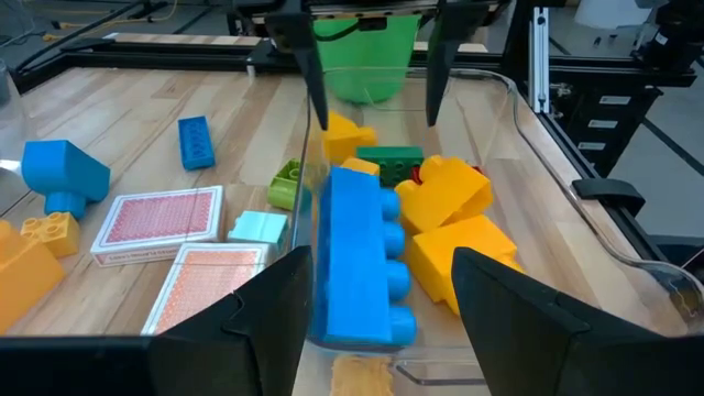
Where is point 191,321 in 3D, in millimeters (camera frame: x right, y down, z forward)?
(-28, 21, 61)

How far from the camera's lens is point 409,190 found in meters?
0.287

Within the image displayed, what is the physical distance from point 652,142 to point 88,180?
269.3 centimetres

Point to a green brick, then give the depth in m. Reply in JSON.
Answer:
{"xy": [387, 160], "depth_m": 0.327}

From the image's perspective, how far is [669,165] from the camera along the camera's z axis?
1.904m

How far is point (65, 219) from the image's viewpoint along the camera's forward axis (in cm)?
28.5

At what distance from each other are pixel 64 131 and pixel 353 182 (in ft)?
1.290

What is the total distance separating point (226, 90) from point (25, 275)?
356 millimetres

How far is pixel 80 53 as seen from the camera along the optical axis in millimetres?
588

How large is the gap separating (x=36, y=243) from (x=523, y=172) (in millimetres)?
429

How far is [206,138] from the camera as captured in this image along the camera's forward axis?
394 millimetres

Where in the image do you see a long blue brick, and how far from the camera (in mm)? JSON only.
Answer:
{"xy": [358, 259], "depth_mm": 223}

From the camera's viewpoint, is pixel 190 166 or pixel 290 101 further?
pixel 290 101

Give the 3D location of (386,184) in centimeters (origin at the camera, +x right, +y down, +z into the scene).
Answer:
(3.1, -1.7, 34.7)

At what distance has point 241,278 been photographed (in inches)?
9.62

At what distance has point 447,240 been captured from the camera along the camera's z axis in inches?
9.94

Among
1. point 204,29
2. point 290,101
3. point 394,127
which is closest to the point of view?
point 394,127

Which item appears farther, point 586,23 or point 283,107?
point 586,23

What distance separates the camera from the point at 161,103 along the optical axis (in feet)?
1.597
